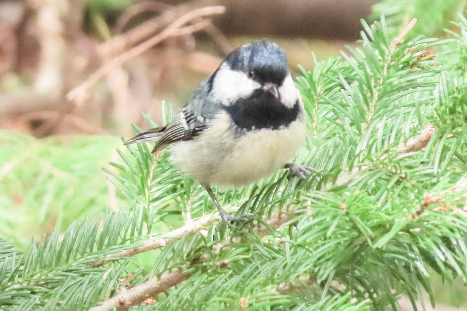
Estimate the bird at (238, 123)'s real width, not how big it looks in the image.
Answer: 5.5 centimetres
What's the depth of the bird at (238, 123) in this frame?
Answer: 28.9 centimetres
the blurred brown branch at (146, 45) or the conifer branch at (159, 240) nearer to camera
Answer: The conifer branch
